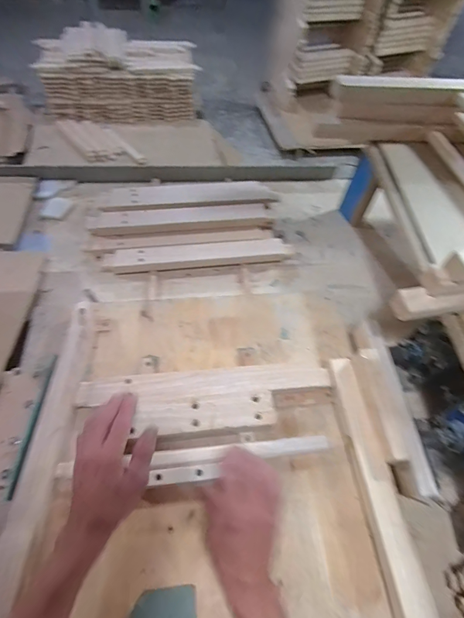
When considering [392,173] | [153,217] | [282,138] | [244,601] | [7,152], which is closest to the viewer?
[244,601]

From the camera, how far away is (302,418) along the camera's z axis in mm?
608

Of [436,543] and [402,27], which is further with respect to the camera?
[402,27]

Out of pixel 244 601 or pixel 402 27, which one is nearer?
pixel 244 601

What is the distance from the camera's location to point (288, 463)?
1.872 feet

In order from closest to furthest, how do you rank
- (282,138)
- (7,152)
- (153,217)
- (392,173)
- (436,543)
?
(436,543), (392,173), (153,217), (7,152), (282,138)

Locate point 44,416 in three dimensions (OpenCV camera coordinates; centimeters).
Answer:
(-28.2, 16.1, 53.1)

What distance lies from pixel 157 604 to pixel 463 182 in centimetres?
90.6

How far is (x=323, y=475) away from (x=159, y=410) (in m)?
0.28

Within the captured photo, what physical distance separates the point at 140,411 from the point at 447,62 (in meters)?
2.68

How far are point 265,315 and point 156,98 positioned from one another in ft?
6.79

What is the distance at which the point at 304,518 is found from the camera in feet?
1.74

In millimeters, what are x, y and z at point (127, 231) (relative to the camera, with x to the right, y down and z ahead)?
(-232, -172, 785)

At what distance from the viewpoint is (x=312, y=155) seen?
2.19 metres

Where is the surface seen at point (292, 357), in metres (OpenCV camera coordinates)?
(0.115, 0.093, 0.674)

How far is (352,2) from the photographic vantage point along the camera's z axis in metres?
2.10

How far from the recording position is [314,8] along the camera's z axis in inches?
80.82

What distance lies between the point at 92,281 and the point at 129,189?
0.25 m

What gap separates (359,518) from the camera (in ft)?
1.74

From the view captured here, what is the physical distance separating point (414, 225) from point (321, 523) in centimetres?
52.9

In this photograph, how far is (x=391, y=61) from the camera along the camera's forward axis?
2.27 m

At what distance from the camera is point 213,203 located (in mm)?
830
